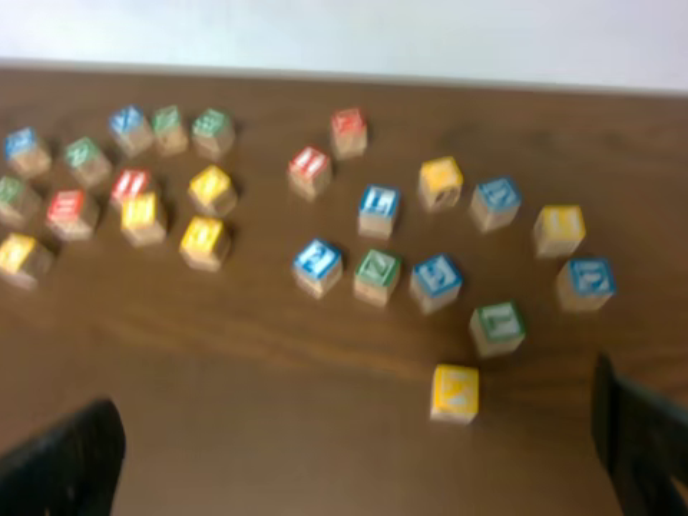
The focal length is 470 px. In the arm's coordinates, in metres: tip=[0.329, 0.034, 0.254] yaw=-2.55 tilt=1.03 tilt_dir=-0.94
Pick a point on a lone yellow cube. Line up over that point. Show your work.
Lone yellow cube: pixel (455, 393)
Where the gripper would land: below the picture
Offset right in the picture ~ 0.063 m
Offset up in the picture ~ 0.079 m
Picture right, in the arm's axes = (cos(yaw), sin(yaw)) = (cos(-2.55), sin(-2.55)) = (-0.830, -0.558)
Picture up, in the arm's axes = (-sin(yaw), cos(yaw)) = (0.558, -0.830)
Move = offset right * picture right + offset up * picture up = 0.063 * (-0.830, -0.558) + 0.079 * (0.558, -0.830) = (-0.008, -0.101) m
New position = tip + move = (0.329, 0.034) + (-0.008, -0.101) = (0.321, -0.067) m
Distance to move = sqrt((-0.008)**2 + (-0.101)**2) = 0.101 m
Lined up before the move (within 0.02 m)? 0.101 >= 0.02, so no
